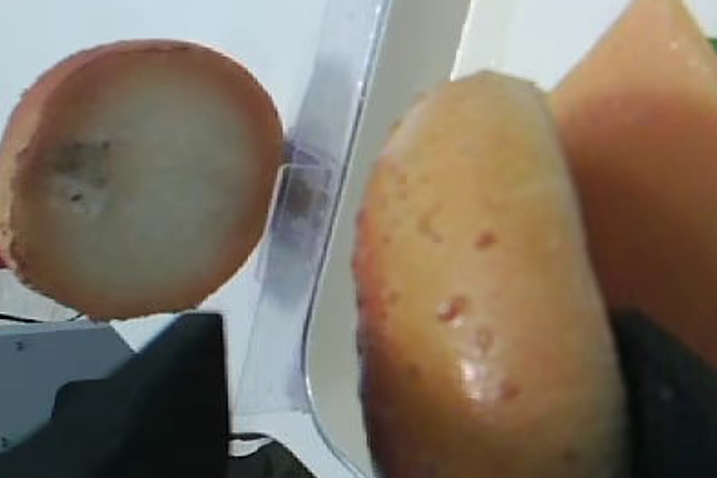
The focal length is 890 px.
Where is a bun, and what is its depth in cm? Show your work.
Position in the image: (137, 163)
Opposite edges: (84, 312), (186, 45)
Size in pixels = √((186 - 84)² + (312 - 45)²) = 286 px
Physical size ≈ 9.1 cm
Depth = focal length × physical size / size in pixels = 890 × 9.1 / 286 = 28.3 cm
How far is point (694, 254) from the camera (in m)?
0.14
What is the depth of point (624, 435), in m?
0.10
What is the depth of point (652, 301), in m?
0.15
